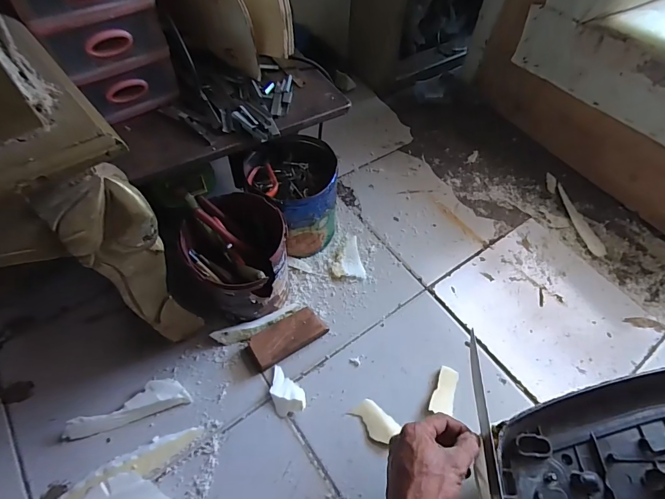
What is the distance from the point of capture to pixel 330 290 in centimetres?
63.9

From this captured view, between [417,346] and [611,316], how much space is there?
346mm

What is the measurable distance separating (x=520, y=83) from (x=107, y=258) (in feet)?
2.928

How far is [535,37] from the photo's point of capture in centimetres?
78.4

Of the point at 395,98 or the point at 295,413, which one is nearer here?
the point at 295,413

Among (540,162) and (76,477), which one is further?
(540,162)

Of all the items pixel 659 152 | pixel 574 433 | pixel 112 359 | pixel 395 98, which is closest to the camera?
pixel 574 433

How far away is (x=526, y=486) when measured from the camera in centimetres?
40.4

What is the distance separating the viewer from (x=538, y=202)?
0.788 meters

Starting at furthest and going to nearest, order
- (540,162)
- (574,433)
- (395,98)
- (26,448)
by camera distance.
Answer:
(395,98)
(540,162)
(26,448)
(574,433)

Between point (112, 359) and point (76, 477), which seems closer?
point (76, 477)

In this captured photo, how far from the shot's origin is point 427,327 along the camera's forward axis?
0.605m

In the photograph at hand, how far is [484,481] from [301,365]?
0.906ft

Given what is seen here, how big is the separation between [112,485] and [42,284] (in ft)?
1.086

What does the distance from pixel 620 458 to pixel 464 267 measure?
1.118 ft

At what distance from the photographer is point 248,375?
55.2 centimetres

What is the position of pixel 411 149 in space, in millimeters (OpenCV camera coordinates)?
(178, -225, 848)

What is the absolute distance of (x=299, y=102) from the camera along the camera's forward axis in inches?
21.08

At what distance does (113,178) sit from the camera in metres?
0.339

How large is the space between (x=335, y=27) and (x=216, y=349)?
749 millimetres

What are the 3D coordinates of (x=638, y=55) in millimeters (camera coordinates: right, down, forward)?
(536, -338, 646)

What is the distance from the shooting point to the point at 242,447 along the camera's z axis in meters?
0.499

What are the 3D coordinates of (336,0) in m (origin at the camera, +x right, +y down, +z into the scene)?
(0.011, -0.552, 0.847)
